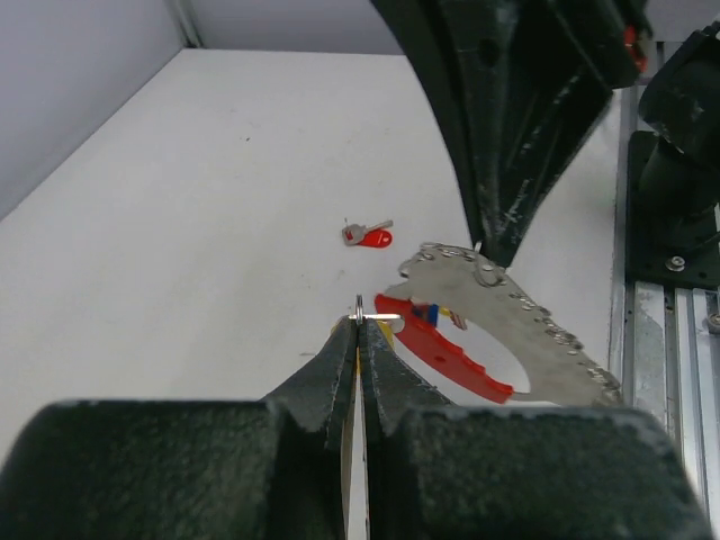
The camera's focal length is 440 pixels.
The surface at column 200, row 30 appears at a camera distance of 32.0in.
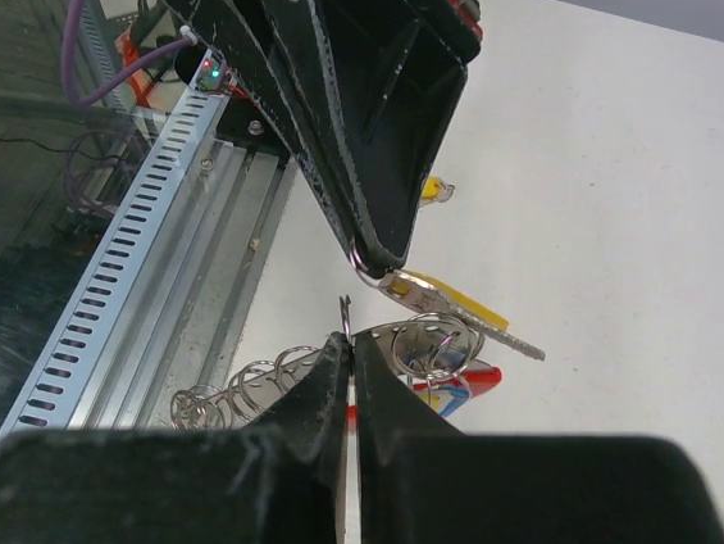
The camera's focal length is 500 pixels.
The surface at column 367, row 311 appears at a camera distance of 15.1in.
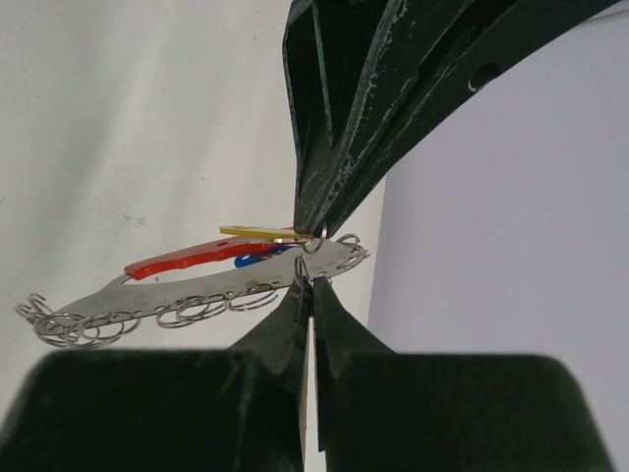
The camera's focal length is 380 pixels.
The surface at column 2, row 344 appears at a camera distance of 9.7in.
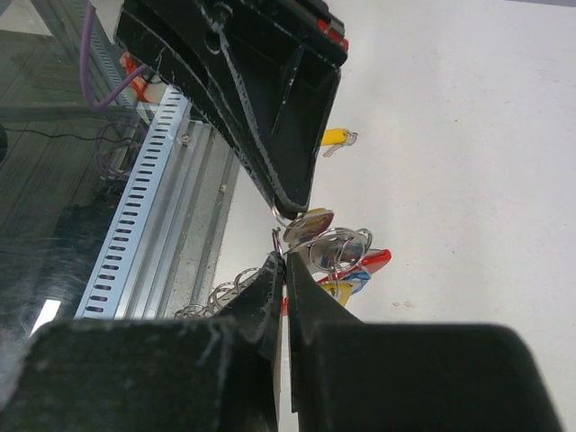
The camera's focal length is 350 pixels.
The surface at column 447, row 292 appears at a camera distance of 14.3in.
